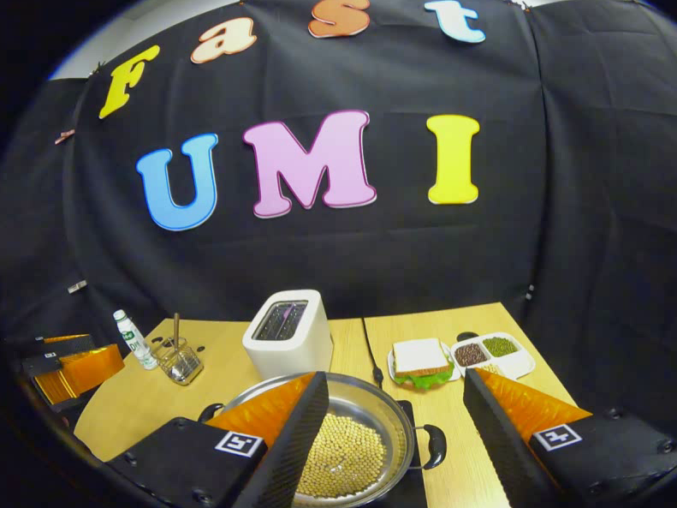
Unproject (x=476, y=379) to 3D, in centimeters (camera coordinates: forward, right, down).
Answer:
(11.4, 6.7, 7.3)

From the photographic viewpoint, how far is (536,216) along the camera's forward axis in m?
0.795

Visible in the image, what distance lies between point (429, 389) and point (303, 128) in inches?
31.93

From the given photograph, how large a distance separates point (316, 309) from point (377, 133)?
575 millimetres

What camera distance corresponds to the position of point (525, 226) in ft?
2.655

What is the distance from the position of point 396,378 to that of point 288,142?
74.5 centimetres

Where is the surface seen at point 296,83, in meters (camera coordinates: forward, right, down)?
(0.689, -0.157, -0.582)

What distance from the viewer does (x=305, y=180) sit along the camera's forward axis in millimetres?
787

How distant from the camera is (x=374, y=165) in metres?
0.766

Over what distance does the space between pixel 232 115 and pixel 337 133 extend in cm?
35.0

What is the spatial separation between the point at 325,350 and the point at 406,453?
1.163 ft

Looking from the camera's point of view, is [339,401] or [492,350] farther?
[492,350]

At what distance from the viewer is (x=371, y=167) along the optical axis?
76.8 centimetres

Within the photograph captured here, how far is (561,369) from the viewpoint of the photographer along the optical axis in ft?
2.322

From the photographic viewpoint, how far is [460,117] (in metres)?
0.699

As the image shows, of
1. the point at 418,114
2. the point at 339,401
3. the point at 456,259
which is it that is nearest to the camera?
the point at 339,401

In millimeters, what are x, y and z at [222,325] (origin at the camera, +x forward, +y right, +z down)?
(856, -405, 266)

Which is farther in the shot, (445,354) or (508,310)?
(508,310)

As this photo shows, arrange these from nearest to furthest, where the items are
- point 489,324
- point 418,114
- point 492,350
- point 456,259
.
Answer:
point 492,350 < point 489,324 < point 418,114 < point 456,259

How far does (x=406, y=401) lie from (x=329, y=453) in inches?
6.65

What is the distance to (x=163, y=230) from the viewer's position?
80.4 centimetres

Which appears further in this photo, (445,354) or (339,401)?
(445,354)

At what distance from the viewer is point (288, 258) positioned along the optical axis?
0.861m
